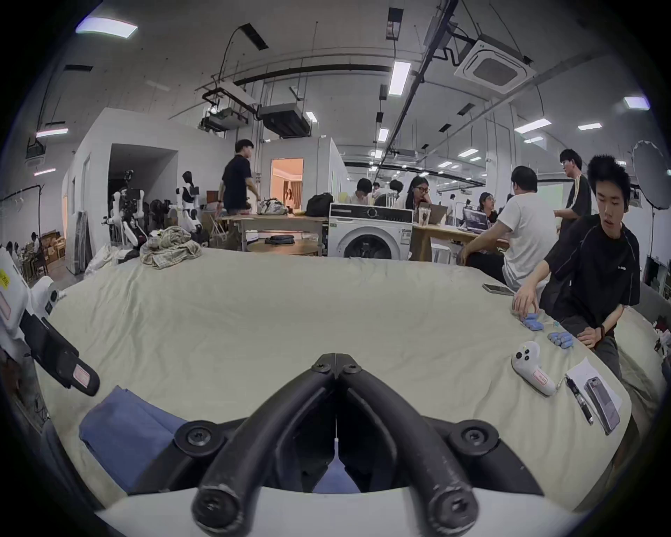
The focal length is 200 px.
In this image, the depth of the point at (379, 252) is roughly 141 cm.
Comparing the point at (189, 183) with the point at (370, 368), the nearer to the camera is the point at (370, 368).
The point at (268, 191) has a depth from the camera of 609 cm.
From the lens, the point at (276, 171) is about 624 cm away.
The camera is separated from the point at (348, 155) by 757 cm.
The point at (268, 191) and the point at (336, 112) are 437 cm apart.
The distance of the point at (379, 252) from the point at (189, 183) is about 369 cm.
